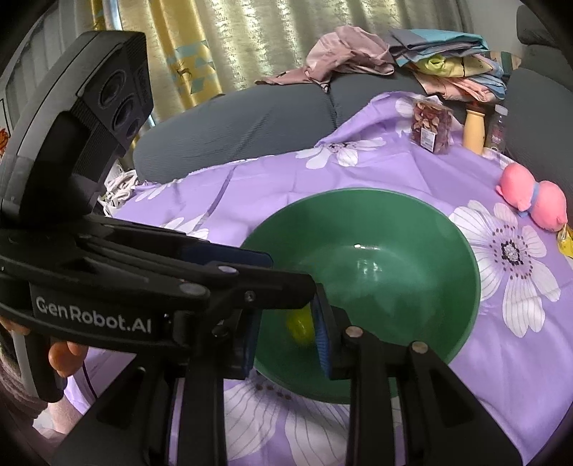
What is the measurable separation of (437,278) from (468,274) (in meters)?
0.056

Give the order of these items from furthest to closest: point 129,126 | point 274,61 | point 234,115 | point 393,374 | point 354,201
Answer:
point 274,61 → point 234,115 → point 354,201 → point 129,126 → point 393,374

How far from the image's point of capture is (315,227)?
253 mm

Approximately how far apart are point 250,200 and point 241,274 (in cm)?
34.2

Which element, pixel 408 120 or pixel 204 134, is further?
pixel 204 134

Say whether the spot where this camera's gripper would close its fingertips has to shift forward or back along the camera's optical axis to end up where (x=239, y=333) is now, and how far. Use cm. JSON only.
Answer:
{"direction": "back", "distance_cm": 5.1}

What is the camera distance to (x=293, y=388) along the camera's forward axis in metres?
0.101

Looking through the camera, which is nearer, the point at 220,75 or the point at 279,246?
the point at 279,246

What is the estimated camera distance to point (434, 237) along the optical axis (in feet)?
0.584

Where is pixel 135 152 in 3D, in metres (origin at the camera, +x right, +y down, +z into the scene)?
(-0.616, -0.328, 0.686)

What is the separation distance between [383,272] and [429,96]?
55.3cm

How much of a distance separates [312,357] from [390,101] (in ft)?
1.892

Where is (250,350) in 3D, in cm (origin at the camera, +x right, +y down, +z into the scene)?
(-1.4, 4.5, 7.6)

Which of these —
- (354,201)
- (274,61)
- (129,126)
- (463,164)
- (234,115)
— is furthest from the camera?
(274,61)

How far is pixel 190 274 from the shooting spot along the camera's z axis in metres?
0.064

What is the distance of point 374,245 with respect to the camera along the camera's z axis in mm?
244

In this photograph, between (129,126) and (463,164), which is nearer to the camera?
(129,126)

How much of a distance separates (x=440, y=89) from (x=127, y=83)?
0.679 meters

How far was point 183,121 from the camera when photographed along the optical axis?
2.058ft

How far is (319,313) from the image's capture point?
9.3 cm

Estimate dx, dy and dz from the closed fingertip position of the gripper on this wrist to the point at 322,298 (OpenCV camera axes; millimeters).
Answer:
(16, -6, -27)

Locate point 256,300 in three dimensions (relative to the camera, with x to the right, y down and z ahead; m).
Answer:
(-0.012, 0.025, 0.081)

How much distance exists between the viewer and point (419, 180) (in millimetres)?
320

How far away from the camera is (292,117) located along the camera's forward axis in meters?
0.558

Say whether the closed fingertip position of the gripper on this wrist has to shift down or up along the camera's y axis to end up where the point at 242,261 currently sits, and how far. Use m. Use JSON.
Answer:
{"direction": "up", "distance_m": 0.020}

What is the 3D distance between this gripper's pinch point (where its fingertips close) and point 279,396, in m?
0.092

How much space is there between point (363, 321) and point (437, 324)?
73 millimetres
